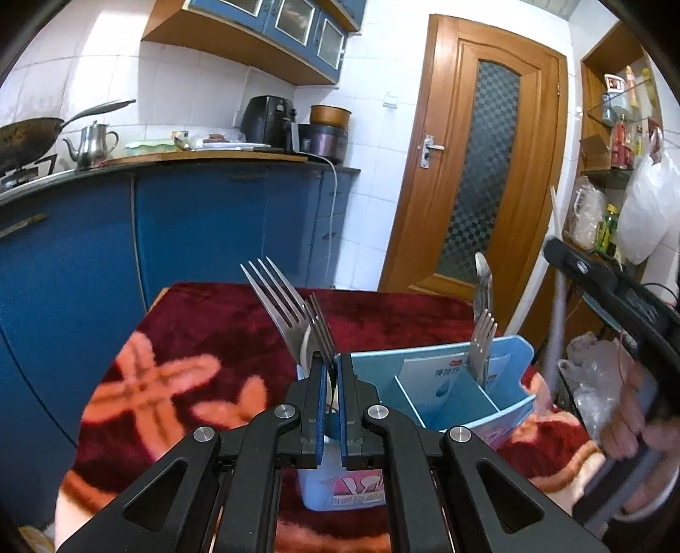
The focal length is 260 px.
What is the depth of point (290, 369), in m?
0.26
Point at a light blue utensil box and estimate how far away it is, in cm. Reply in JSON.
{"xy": [364, 488], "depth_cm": 12.1}
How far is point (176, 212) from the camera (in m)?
0.51
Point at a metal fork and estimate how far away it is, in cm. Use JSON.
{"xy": [287, 314], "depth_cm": 12.4}
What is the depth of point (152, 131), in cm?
69.3
